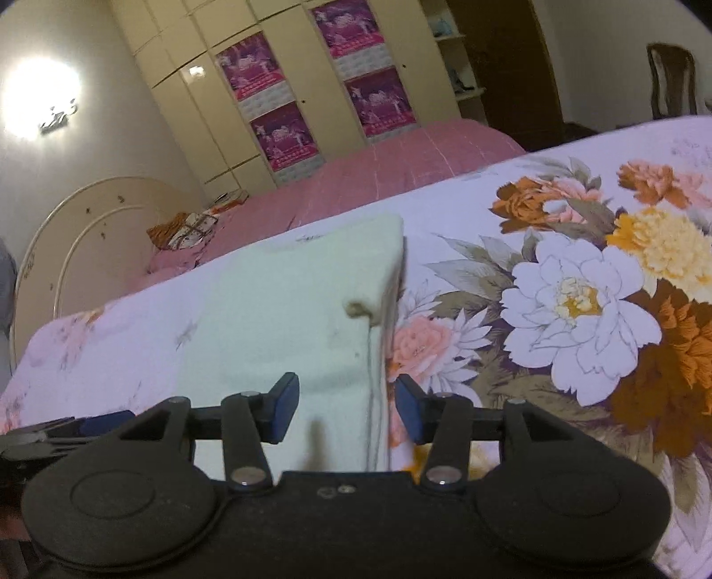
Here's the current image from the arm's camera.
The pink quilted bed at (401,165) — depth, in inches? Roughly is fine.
50 inches

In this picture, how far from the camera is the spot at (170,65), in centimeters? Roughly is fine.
170 centimeters

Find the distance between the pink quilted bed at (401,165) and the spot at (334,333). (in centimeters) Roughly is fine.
125 centimeters

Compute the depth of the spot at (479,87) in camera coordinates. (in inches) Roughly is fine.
84 inches

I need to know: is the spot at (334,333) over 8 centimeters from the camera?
yes

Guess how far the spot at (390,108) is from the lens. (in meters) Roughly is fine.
2.03 meters

